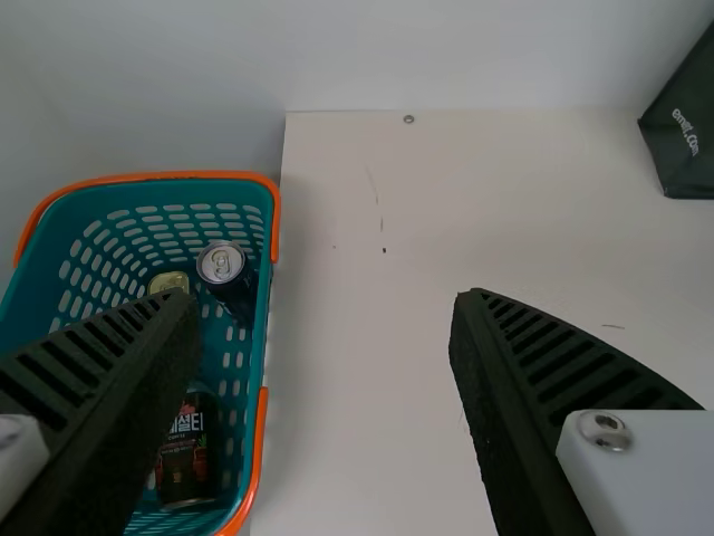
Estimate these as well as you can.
How far apart are the point at [582, 32] and the point at [690, 446] in real space, point to point? Round it. Tell me briefly. Answer: Roughly 59 cm in a straight line.
camera to the point at [258, 202] distance pls
Round it. Tell me briefly. Answer: About 52 cm.
Taking depth into account, what's the distance between the point at [511, 292] and the point at [258, 202]? Round it. Tell me briefly. Answer: Just about 31 cm.
